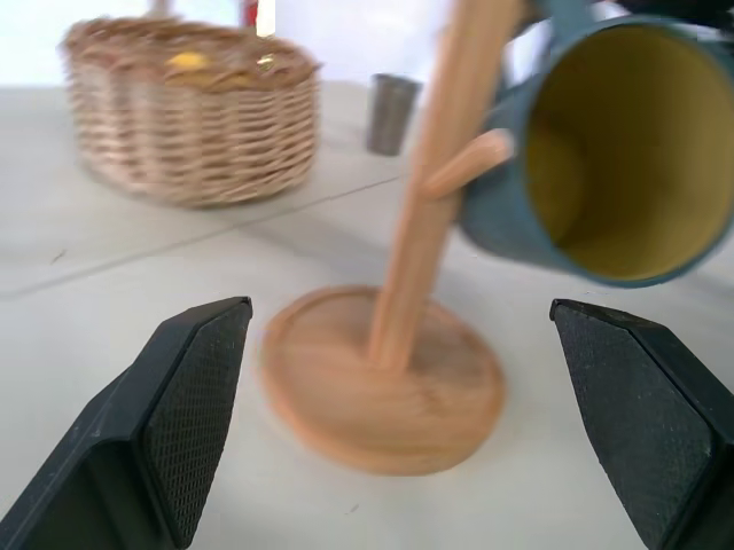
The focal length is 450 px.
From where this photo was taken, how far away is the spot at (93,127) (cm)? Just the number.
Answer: 33.6
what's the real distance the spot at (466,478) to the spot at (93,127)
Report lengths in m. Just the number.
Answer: 0.349
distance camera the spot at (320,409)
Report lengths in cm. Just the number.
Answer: 20.8
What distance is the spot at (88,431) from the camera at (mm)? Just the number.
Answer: 57
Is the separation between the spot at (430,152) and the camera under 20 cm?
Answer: Yep
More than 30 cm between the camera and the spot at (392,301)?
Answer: Nope
